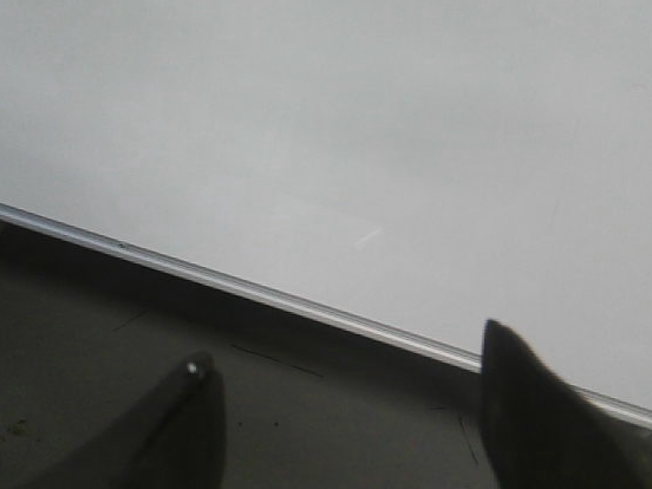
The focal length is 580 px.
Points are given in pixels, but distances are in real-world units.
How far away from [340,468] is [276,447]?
0.13 meters

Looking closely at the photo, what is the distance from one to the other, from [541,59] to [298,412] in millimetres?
942

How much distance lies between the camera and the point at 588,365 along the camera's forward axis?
0.47m

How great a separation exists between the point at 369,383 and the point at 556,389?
1.16 m

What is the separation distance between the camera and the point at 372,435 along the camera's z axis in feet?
3.82

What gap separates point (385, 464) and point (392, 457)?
0.02m

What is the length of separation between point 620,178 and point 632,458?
1.254 ft

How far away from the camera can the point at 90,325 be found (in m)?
1.27

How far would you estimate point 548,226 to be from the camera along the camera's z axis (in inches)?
17.09

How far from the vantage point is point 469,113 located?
0.42 meters

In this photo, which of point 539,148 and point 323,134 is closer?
point 539,148

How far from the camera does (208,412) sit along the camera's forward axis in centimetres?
9.3

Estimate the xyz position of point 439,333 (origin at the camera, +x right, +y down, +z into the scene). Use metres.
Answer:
(0.098, 0.076, 0.497)

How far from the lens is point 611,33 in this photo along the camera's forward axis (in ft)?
1.21

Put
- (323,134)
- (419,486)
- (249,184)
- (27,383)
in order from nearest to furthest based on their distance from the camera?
(323,134) < (249,184) < (419,486) < (27,383)

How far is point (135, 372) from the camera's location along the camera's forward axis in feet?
4.01

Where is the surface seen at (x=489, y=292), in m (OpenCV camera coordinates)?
(0.133, 0.039, 0.470)

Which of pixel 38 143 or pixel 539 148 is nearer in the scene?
pixel 539 148

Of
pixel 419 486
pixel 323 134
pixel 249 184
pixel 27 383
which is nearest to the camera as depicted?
pixel 323 134

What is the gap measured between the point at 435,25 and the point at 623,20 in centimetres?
11.9

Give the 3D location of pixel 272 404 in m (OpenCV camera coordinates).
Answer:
(-0.108, 0.323, 1.191)

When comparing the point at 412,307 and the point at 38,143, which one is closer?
the point at 412,307

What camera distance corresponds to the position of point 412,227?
1.522 ft
